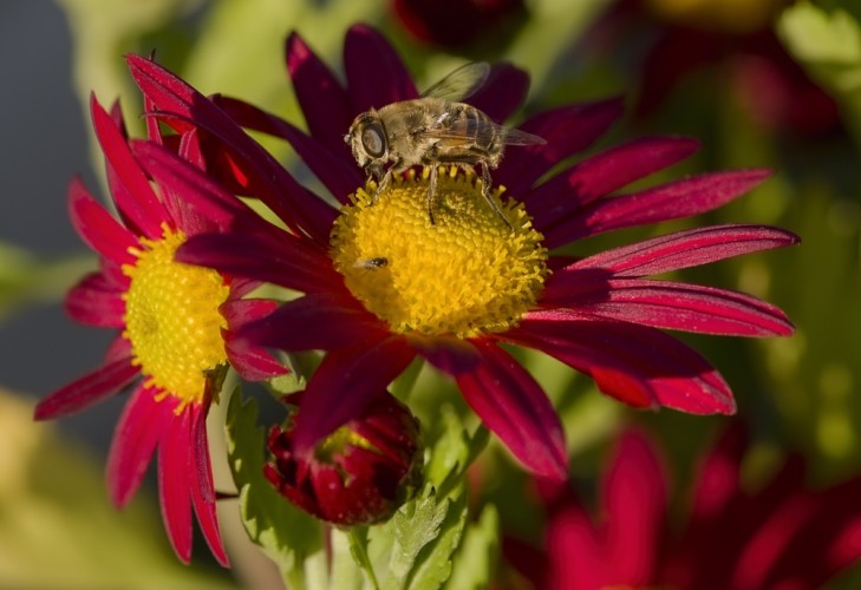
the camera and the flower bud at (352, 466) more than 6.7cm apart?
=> Yes
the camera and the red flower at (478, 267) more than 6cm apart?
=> Yes
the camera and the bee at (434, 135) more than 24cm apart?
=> No
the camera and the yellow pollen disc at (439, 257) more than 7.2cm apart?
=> Yes
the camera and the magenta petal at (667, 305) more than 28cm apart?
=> No
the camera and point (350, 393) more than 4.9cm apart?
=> Yes
